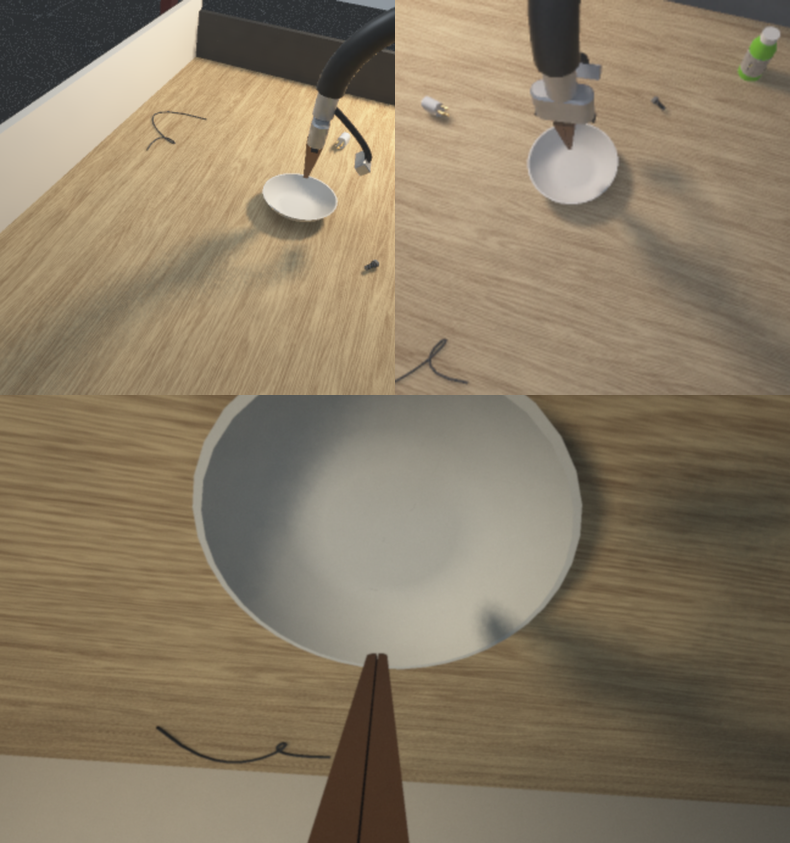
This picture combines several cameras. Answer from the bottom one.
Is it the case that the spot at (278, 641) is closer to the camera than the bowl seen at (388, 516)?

No

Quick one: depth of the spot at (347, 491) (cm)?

Around 14.4 cm

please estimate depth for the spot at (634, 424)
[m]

Around 0.124 m

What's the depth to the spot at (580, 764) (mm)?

Around 451 mm

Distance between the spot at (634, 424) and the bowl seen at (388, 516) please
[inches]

Around 4.2 in

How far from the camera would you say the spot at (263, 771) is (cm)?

Around 53.1 cm

